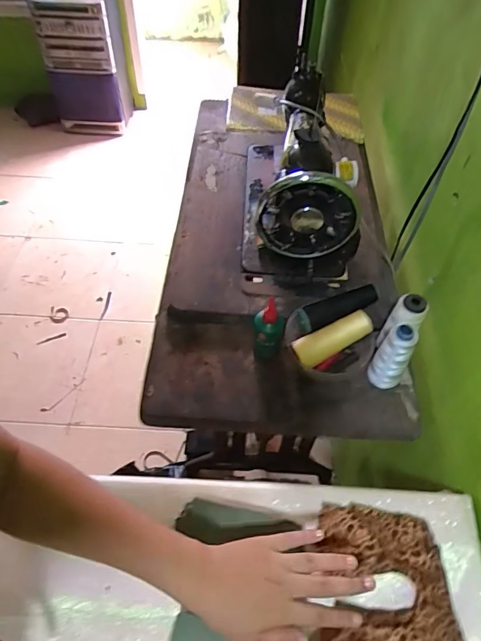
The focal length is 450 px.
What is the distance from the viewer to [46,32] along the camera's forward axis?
1.913 metres

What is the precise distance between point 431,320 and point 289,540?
1.444ft

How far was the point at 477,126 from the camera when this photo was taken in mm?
588

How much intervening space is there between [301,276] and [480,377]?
30.3 cm

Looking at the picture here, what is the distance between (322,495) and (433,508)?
12.9 cm

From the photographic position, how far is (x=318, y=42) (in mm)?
2103

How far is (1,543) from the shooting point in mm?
506

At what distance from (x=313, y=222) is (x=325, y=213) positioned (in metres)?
0.021

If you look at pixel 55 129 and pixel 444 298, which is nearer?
pixel 444 298

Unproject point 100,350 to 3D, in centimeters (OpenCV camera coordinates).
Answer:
(-46.7, 9.8, 151.4)

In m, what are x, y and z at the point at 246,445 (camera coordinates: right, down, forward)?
(0.017, 0.357, 1.301)

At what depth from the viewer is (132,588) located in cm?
49.9

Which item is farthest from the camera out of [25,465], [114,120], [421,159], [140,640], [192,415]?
[114,120]

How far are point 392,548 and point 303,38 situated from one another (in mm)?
2362

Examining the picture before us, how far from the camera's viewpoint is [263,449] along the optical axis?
1248 millimetres

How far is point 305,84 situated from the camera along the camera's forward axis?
30.19 inches

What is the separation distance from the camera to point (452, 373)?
26.13 inches

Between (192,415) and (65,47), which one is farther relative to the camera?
(65,47)

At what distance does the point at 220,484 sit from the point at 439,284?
1.430 feet

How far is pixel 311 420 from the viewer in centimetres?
62.6

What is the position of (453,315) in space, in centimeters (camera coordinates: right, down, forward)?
(31.2, -0.8, 66.2)

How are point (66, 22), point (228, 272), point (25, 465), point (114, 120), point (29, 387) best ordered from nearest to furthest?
point (25, 465), point (228, 272), point (29, 387), point (66, 22), point (114, 120)

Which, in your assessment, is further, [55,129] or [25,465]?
[55,129]
